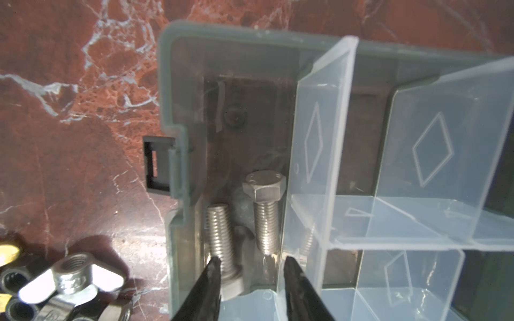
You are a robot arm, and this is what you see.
The gripper needs to line up with the silver bolt @ (265, 184); what side-to-side move does that take?
0.006 m to the right.
How far forward until the jaws are level with the silver bolt @ (265, 184)?
0.023 m.
